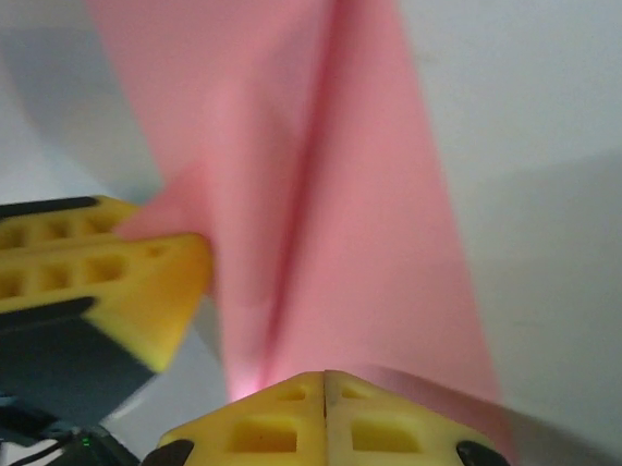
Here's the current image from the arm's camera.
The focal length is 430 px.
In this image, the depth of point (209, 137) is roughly 11.9 centimeters.
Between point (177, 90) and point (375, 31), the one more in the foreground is point (375, 31).
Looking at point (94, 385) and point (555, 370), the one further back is point (94, 385).
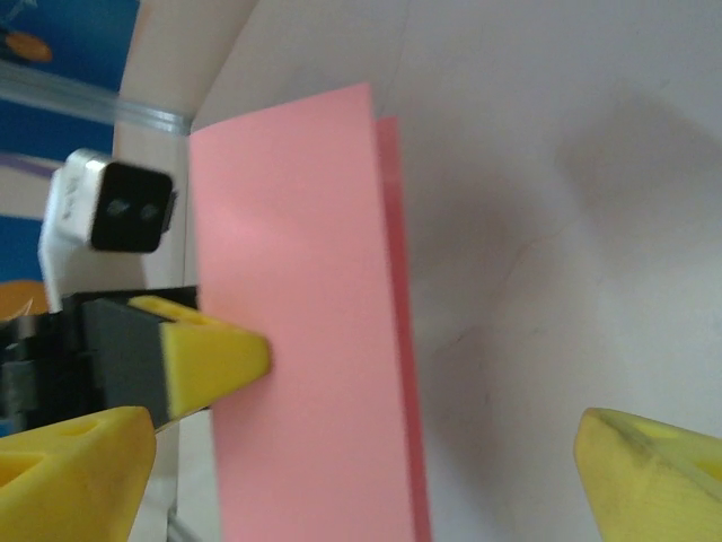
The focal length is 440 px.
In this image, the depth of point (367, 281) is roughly 15.2 centimeters.
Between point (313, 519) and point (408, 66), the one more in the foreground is point (313, 519).
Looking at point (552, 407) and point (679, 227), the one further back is point (552, 407).
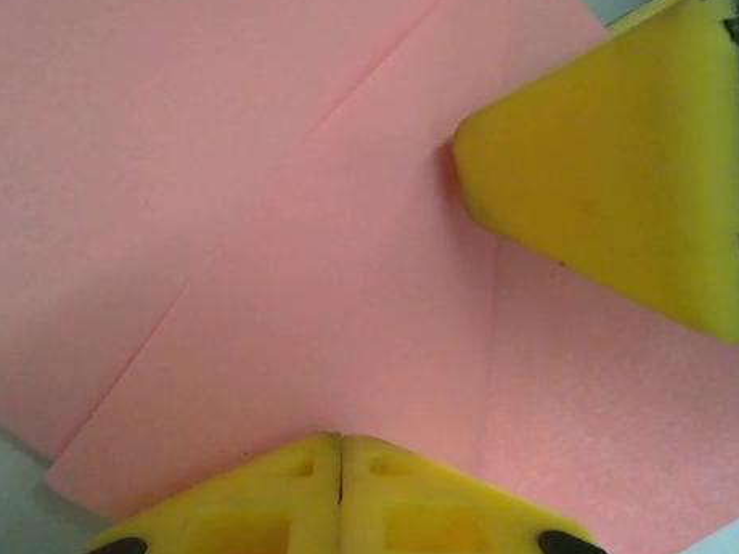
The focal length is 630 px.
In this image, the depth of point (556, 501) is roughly 13.2 centimeters.
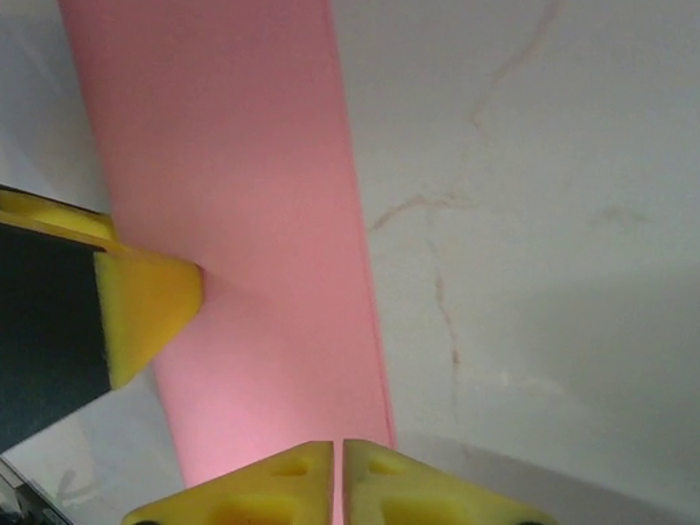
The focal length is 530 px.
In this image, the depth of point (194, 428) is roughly 20.7 centimeters.
